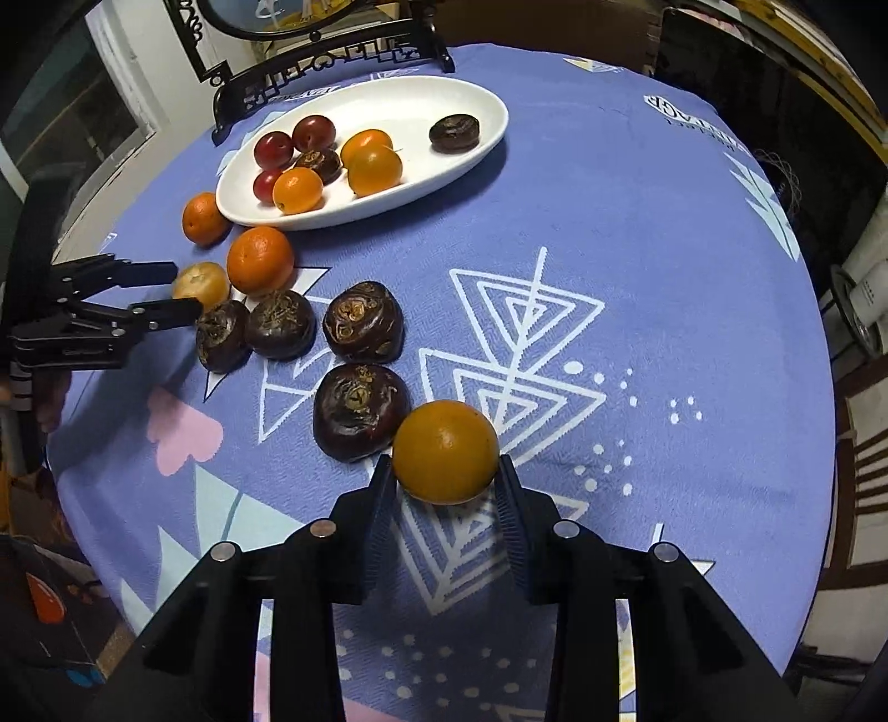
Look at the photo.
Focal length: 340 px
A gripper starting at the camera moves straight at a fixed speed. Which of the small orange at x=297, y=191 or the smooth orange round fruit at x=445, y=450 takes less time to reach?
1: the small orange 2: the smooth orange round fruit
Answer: 2: the smooth orange round fruit
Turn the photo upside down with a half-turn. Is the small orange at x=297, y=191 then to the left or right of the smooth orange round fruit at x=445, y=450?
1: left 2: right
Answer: 2: right
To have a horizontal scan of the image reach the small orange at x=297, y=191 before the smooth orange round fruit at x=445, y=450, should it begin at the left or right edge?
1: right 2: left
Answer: 2: left
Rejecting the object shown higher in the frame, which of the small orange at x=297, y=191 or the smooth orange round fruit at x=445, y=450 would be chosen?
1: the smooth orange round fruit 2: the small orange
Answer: 1: the smooth orange round fruit
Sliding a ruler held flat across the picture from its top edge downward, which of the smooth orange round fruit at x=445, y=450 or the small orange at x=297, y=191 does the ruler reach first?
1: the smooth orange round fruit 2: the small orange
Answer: 2: the small orange
